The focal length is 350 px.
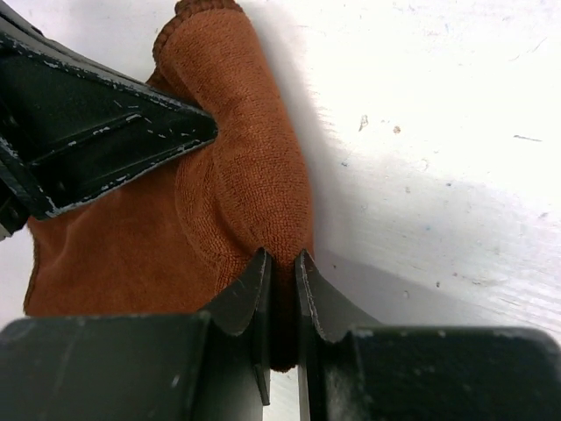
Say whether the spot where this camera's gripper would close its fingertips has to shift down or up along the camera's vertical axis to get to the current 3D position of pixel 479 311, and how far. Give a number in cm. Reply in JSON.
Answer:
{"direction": "down", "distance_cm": 2.1}

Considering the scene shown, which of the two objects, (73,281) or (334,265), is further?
(73,281)

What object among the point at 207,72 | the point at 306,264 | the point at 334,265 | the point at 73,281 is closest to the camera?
the point at 306,264

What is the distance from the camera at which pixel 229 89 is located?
14.3 centimetres

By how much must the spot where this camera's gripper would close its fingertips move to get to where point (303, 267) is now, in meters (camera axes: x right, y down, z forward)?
(0.007, 0.000, -0.031)

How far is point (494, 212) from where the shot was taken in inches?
5.31

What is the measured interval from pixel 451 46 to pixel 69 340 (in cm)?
15.7

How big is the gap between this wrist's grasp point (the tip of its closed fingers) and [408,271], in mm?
55

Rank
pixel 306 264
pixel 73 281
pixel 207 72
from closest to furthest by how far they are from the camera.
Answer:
pixel 306 264
pixel 207 72
pixel 73 281

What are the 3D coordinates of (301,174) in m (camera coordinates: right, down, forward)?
(0.005, -0.017, 0.141)

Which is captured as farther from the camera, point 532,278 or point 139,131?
point 139,131

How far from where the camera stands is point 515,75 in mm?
128

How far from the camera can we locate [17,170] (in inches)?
5.08

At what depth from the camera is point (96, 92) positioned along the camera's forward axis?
139 mm

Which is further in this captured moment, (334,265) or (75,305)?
(75,305)

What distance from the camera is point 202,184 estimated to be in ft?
0.52

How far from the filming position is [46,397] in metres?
0.03

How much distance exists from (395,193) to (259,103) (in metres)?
0.07

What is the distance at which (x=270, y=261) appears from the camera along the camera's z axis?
128 millimetres

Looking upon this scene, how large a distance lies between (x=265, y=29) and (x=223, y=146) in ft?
0.23

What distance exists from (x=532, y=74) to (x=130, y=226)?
202 millimetres

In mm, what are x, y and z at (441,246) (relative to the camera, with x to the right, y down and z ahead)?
(65, 13, 145)

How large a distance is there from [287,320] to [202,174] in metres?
0.08

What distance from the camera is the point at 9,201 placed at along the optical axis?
0.13 m

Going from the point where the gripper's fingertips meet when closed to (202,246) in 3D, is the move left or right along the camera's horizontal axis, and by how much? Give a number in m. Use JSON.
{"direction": "left", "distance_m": 0.036}

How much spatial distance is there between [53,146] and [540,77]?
0.19 meters

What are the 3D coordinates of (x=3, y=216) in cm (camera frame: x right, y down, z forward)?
(-10.5, 0.0, 12.5)
